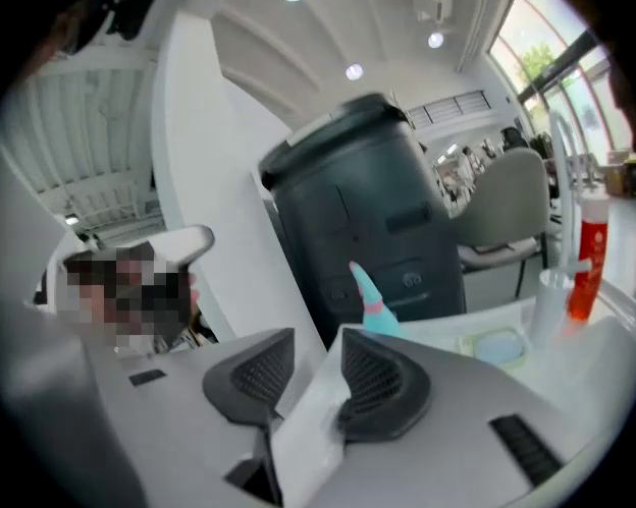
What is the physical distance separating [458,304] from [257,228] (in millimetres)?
637

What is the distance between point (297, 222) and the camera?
0.483 meters

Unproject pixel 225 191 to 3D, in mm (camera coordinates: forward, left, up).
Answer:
(342, 236, 159)

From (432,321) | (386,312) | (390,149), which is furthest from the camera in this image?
(390,149)

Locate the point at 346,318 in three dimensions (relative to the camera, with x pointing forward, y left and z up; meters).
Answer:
(0.494, -0.095, -0.218)

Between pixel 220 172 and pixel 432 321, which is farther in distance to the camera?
pixel 220 172

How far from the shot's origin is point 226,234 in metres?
0.326

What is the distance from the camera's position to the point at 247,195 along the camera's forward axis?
39.6 centimetres

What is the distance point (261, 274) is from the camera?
38.1cm

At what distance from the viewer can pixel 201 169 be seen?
0.954ft

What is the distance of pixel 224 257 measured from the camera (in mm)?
310

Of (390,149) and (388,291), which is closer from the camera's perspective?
(390,149)

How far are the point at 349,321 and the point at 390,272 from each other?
0.222 metres

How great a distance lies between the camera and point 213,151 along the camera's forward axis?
322 mm

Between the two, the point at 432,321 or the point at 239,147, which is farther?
the point at 239,147

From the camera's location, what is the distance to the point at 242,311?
1.023 feet

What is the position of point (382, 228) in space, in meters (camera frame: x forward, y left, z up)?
(0.377, -0.168, 0.066)

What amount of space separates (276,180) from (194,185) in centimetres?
25.3

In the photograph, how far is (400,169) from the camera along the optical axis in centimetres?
32.7

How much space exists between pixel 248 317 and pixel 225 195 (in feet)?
0.990

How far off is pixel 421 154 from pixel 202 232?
0.493 meters

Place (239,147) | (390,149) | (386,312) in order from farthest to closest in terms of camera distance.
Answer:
(239,147), (390,149), (386,312)

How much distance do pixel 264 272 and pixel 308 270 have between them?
0.561ft
